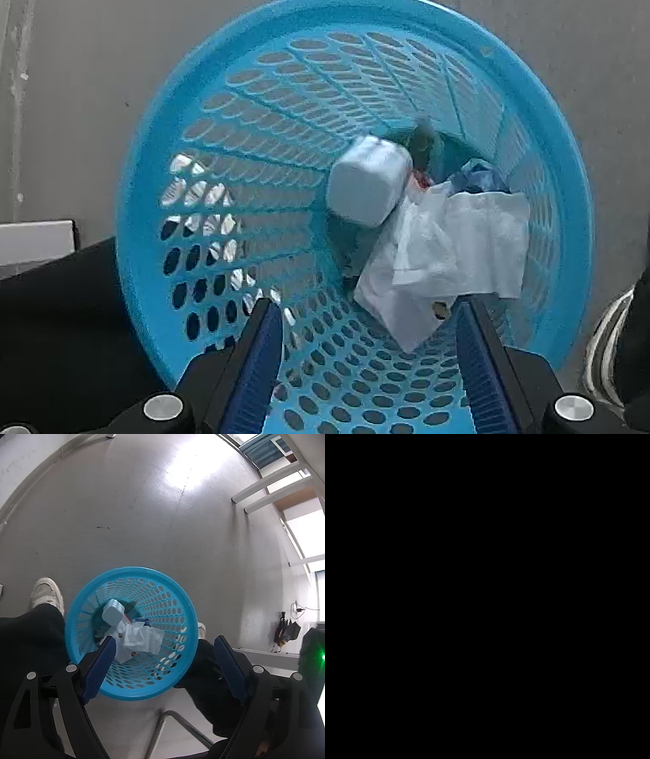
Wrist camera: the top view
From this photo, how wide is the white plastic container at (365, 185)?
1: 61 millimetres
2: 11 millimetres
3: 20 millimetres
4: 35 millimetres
1
